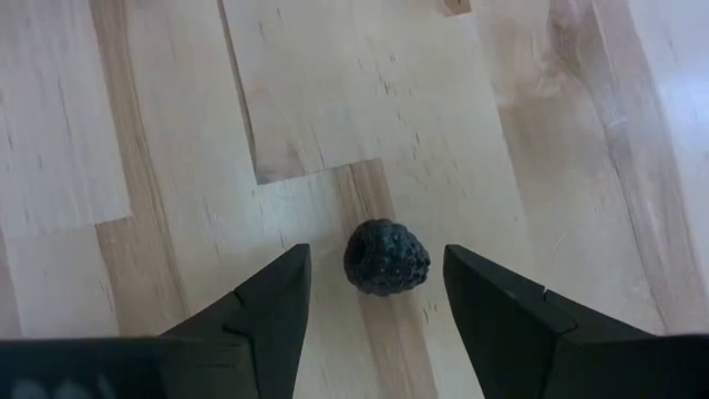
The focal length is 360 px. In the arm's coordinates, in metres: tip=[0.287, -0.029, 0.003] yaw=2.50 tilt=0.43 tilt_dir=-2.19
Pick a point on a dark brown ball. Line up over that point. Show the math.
Dark brown ball: pixel (386, 257)
Spot straight below the gripper: (388, 260)
Gap right in the picture ~ -0.001 m
Gap up in the picture ~ 0.001 m
Picture right, in the arm's axes = (cos(yaw), sin(yaw)) = (cos(2.50), sin(2.50)) = (-0.801, 0.598)
Picture up, in the arm's axes = (-sin(yaw), cos(yaw)) = (-0.598, -0.801)
Move = gap right * picture right + gap up * picture up = -0.001 * (-0.801, 0.598) + 0.001 * (-0.598, -0.801) = (0.000, -0.001) m
Goal = tip + move = (0.287, -0.029) + (0.000, -0.001) = (0.287, -0.030) m
Distance to move = sqrt(0.000**2 + (-0.001)**2) = 0.001 m
Lined up already (within 0.02 m)? 0.001 < 0.02, so yes
